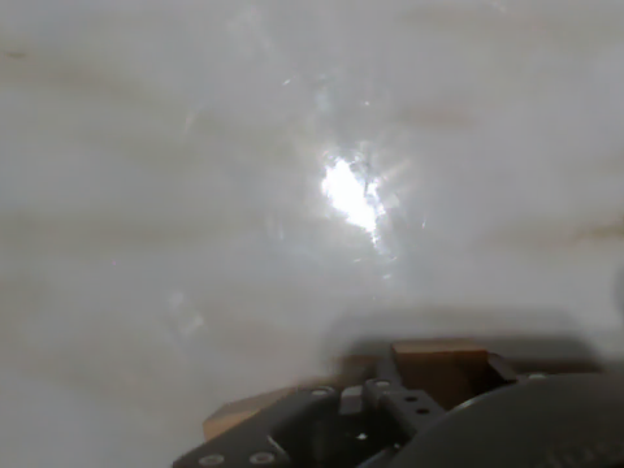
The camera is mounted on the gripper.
From the lens, pixel (570,172) is about 22 centimeters away.
From the lens, pixel (190,228) is about 23 centimeters away.
From the lens, pixel (73,304) is about 23 centimeters away.
From the lens, pixel (369,274) is about 23 centimeters away.
From the lens, pixel (72,107) is about 24 centimeters away.
From the lens, pixel (39,120) is about 24 centimeters away.
